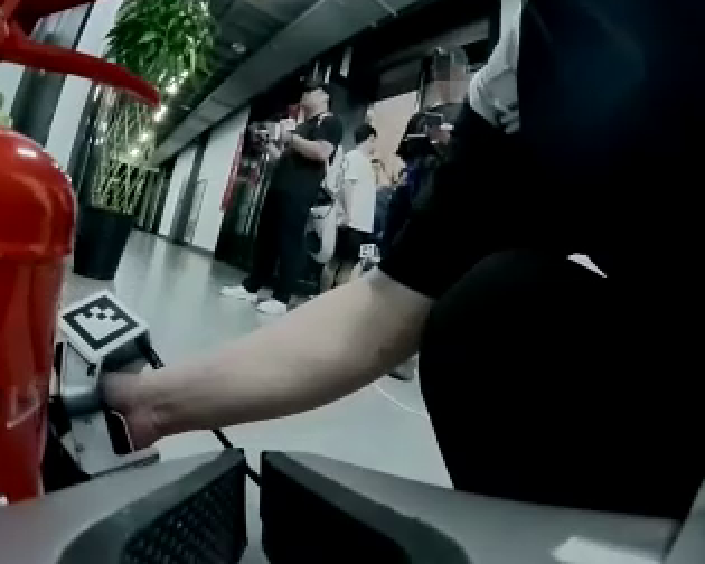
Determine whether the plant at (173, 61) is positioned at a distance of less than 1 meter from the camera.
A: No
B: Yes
A: No

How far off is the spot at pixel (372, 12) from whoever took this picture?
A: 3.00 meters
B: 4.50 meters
A: 3.00 meters

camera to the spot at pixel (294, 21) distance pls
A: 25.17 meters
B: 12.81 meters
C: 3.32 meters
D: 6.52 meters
C: 3.32 meters

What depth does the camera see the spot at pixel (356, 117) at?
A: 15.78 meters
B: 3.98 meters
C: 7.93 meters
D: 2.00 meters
B: 3.98 meters

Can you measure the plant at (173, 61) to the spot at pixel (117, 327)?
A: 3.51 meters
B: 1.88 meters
B: 1.88 meters

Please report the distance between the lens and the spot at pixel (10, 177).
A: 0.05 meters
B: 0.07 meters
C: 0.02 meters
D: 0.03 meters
B: 0.07 meters

